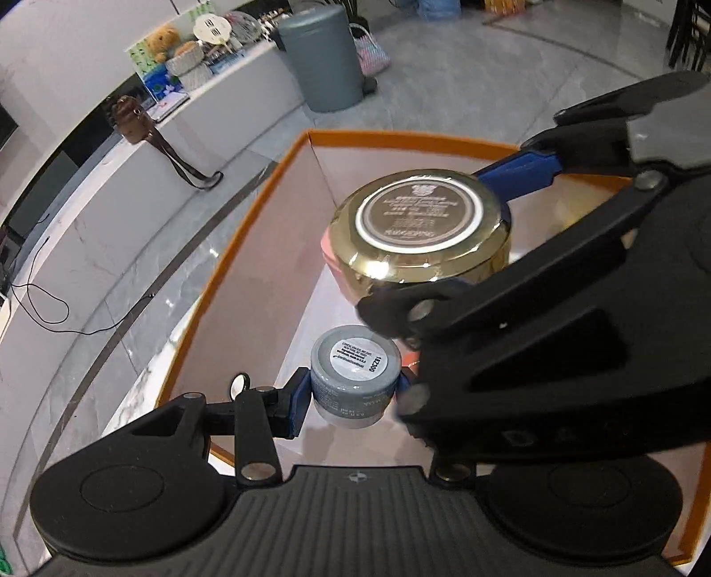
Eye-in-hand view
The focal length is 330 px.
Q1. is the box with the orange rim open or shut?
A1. it's open

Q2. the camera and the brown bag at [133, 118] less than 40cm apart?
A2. No

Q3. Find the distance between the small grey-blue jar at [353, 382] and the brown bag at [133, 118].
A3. About 114.6cm.

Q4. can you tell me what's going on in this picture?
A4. a black gripper is holding a small grey jar over a white box with an orange rim, with another gripper and a gold-topped container close by and a tiled room behind.

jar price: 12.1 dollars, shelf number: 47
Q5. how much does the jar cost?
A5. 12.1 dollars

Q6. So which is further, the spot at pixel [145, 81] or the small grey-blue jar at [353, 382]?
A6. The spot at pixel [145, 81] is farther.

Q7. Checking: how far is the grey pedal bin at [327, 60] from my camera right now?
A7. Looks like 93.6cm.

